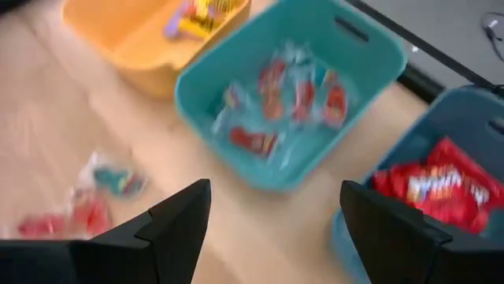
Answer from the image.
For the slowest grab of the yellow bin at <121, 24>, should the gripper parked at the right or left edge of the picture be used? Right
To approach the red candy packet at <446, 186> from its side facing toward the gripper, should you come in from the right or left, in the camera's view? Left
